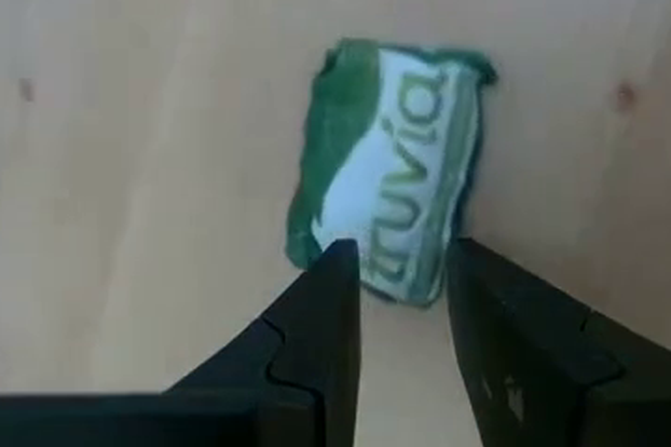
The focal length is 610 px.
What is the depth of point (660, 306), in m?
0.097
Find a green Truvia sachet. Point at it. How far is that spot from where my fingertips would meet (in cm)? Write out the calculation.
Where the fingertips would meet: at (398, 257), depth: about 11.0 cm
Green Truvia sachet: at (394, 125), depth: about 10.5 cm
Forward = object depth - fingertip depth = 10.5 - 11.0 = -0.5 cm
Right of the fingertips: about -0.1 cm
Down from the fingertips: about -2.4 cm
Straight-line distance = sqrt(forward^2 + right^2 + down^2) = sqrt((-0.5)^2 + (-0.1)^2 + (-2.4)^2) = 2.5 cm
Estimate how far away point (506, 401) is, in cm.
7.8
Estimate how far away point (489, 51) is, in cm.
10.6
